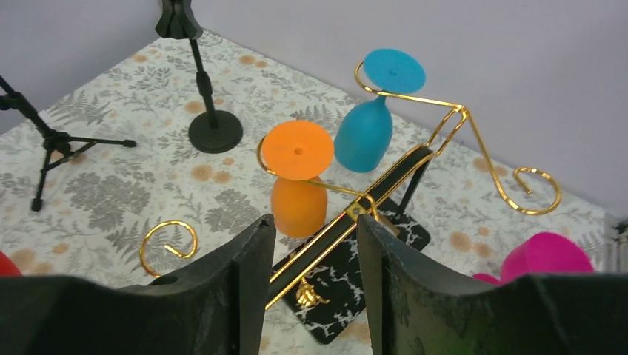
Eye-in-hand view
**how far apart the spot at (x=13, y=129) and the spot at (x=155, y=68)
(1) 30.4 cm
(2) 65.5 cm
(3) 44.6 cm**
1

**camera to the spot at (x=92, y=139) distance pls
(1) 217.1 cm
(2) 60.9 cm
(3) 115.0 cm**
2

**What's the distance from my viewpoint to the spot at (x=41, y=175)?
(1) 54.1 cm
(2) 27.0 cm**
1

**200 cm: is the spot at (x=155, y=68) farther than that from the camera?
(1) No
(2) Yes**
1

**Could you estimate how far the spot at (x=13, y=129) is from the camera?
(1) 63.3 cm
(2) 132.8 cm
(3) 278.4 cm**
1

**Please tell me the depth of the spot at (x=66, y=30) as seen from the camera.
(1) 122.6 cm
(2) 67.8 cm**
2

